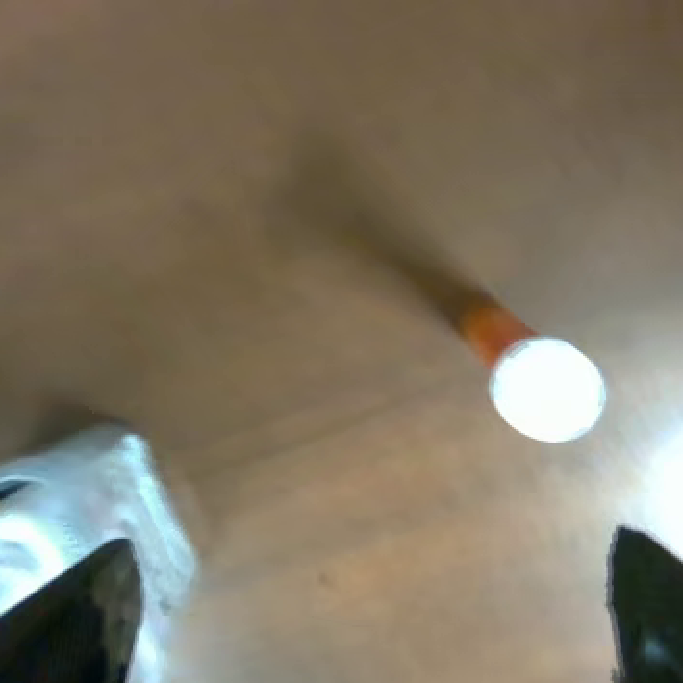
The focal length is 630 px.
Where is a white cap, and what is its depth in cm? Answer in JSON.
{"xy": [545, 383], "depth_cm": 21.5}
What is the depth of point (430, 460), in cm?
36.6
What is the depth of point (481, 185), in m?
0.335
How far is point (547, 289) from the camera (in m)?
0.343
